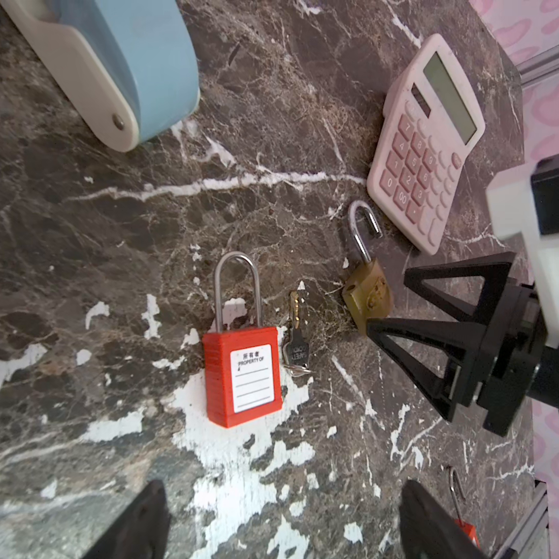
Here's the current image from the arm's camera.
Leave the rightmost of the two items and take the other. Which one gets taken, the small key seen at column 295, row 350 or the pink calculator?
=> The small key.
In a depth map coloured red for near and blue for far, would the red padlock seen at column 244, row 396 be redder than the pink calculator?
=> Yes.
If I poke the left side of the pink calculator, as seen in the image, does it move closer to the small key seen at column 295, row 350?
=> No.
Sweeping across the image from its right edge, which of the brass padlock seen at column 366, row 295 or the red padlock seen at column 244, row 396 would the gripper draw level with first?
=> The brass padlock.
